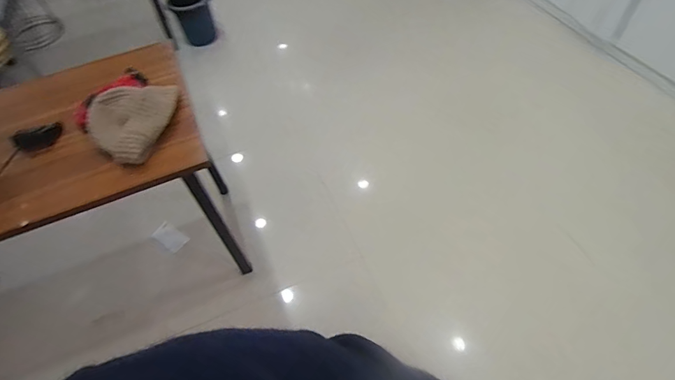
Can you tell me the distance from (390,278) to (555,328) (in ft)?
2.098

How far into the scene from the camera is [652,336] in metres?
1.211

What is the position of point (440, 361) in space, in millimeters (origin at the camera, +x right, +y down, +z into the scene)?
(405, 673, 1544)

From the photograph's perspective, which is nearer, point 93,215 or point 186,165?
point 186,165

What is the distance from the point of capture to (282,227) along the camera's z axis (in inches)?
72.02

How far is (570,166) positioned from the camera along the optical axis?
1520mm

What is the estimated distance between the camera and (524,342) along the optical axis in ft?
4.657

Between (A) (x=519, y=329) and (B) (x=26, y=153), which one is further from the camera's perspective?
(A) (x=519, y=329)

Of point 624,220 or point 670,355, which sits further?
point 624,220

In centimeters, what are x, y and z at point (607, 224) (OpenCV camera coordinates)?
(96.6, 12.2, 141.1)

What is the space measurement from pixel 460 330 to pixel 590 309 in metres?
0.462

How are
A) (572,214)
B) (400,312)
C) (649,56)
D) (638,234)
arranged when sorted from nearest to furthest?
1. (638,234)
2. (572,214)
3. (400,312)
4. (649,56)

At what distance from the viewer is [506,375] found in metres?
1.414

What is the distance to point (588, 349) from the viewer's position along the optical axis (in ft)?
4.251

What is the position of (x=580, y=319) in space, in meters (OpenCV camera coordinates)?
(0.829, 0.441, 1.343)

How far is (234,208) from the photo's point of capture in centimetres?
175.2

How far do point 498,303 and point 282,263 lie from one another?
92.0cm

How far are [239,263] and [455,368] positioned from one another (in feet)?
3.036

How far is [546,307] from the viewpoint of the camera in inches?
55.78

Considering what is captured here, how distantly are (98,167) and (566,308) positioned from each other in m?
1.527

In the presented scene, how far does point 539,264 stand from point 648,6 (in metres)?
1.390

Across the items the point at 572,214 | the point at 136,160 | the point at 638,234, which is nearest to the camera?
the point at 136,160

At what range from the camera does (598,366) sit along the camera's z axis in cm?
126.4
